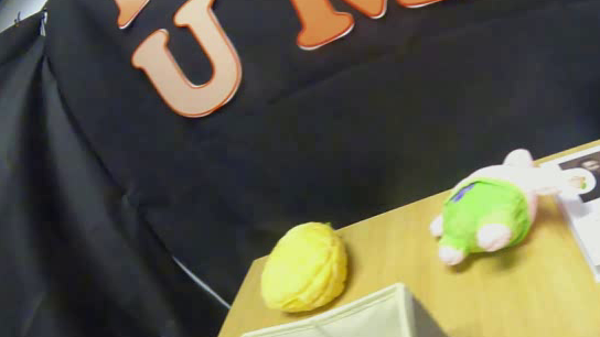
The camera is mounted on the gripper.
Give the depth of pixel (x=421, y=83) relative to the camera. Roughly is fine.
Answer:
67 centimeters.
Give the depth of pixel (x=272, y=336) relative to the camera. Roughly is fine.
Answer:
32 centimeters.
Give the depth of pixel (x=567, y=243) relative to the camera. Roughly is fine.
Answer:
36 centimeters.
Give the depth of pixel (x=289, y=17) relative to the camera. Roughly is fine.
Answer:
70 centimeters.
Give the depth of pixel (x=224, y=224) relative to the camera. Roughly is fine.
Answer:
105 centimeters.
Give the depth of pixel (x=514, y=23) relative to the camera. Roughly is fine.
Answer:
55 centimeters.
